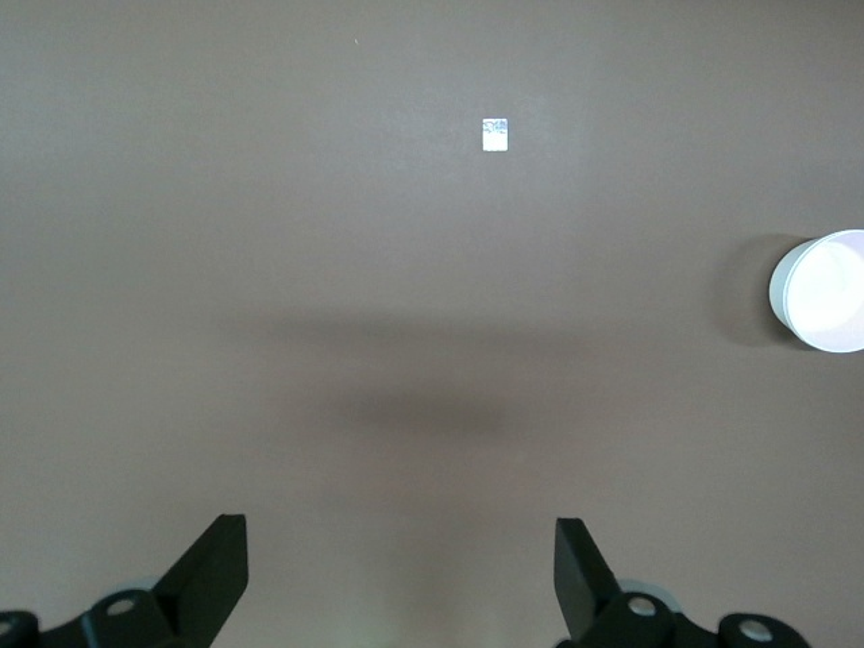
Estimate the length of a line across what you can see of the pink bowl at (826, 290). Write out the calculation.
Physical span ≈ 11.0 cm
Opposite edges: (816, 239), (816, 348)
Apparent span = 348 - 239 = 109 px
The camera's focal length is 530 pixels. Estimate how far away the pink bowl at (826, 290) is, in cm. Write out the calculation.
Distance from the camera = focal length × physical span / apparent span = 530 × 11.0 / 109 = 53.5 cm
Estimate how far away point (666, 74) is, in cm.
49.6
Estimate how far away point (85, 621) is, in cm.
10.0
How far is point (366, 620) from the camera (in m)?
0.655
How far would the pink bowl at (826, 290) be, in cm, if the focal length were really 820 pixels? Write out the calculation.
Distance from the camera = focal length × physical span / apparent span = 820 × 11.0 / 109 = 82.8 cm
